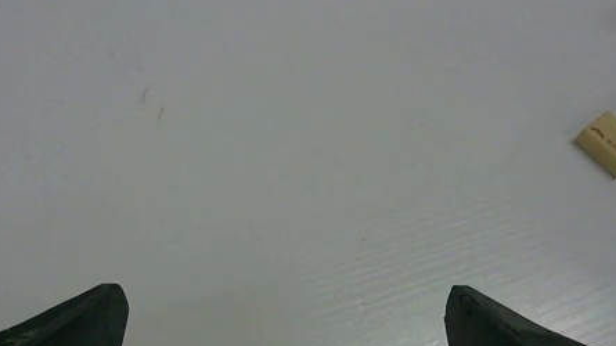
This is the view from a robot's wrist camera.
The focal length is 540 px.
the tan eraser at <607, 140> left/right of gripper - Right.
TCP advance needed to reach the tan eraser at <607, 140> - 0.14 m.
